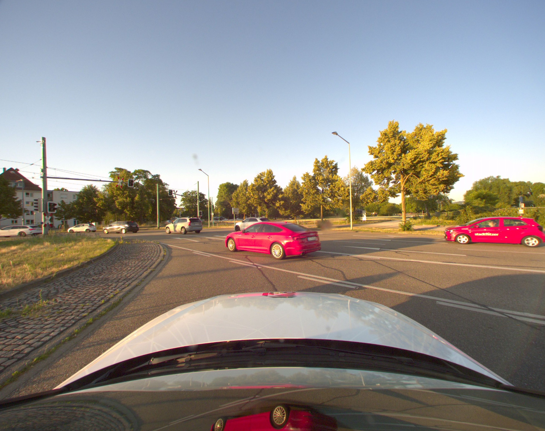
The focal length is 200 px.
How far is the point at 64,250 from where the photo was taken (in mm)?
9330

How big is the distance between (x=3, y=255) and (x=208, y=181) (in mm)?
30277

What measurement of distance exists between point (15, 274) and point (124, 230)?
24.2 meters

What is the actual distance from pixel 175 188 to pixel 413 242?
106ft

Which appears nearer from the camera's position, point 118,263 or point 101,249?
point 118,263

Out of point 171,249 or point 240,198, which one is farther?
point 240,198

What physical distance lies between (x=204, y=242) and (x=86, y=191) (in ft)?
166

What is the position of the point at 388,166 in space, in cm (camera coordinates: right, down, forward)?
(1054, -442, 1911)

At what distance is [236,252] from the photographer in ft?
29.7

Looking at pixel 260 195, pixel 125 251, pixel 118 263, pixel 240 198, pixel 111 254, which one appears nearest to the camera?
pixel 118 263

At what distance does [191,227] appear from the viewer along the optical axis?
20.8 meters

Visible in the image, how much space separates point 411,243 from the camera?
1130 centimetres

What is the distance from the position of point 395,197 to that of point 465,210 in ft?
45.2

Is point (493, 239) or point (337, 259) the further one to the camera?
point (493, 239)

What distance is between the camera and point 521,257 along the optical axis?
7.30 m

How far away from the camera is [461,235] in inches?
440

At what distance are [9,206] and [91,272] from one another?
48974 mm

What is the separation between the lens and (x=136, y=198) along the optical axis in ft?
127

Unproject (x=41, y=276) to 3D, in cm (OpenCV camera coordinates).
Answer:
(-562, 147, 489)

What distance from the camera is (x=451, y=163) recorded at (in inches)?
693

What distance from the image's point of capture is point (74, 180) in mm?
19581

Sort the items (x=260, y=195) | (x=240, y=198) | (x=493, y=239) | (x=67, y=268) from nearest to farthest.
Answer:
(x=67, y=268) < (x=493, y=239) < (x=260, y=195) < (x=240, y=198)

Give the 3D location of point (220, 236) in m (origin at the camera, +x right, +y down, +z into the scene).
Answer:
(-4.82, 1.90, 17.60)
